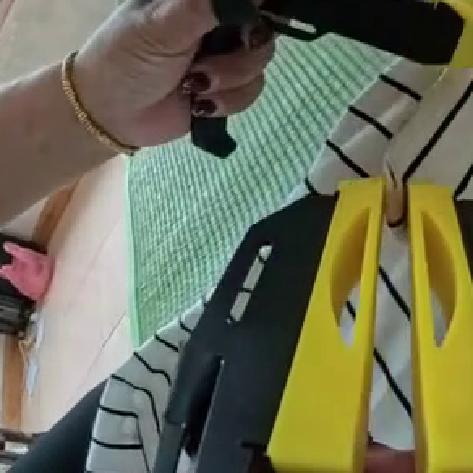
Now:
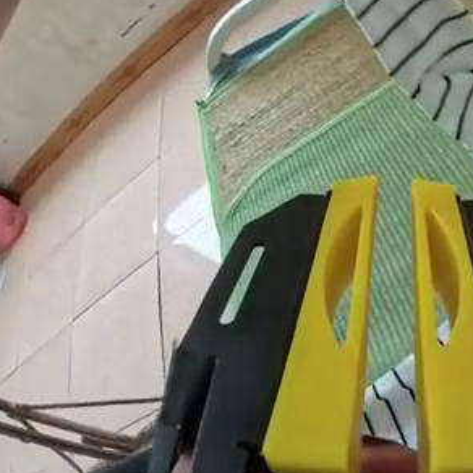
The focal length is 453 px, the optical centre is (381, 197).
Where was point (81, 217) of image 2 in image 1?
[98, 244]
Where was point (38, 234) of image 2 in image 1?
[65, 274]
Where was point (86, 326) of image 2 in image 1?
[116, 347]
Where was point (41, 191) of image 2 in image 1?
[63, 234]
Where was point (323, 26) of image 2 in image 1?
out of view
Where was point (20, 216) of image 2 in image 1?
[48, 263]
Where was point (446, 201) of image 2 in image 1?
moved
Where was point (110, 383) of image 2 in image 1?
hidden
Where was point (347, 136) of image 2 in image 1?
hidden
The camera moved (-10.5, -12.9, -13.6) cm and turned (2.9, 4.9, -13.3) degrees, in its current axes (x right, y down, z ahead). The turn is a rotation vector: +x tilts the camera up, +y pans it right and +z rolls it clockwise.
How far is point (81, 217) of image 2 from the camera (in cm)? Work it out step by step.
In image 1: (98, 244)
Lens distortion: too large to triangulate
Estimated depth: about 215.2 cm
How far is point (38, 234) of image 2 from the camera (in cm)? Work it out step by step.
In image 1: (65, 274)
Lens distortion: too large to triangulate
Estimated depth: about 240.7 cm
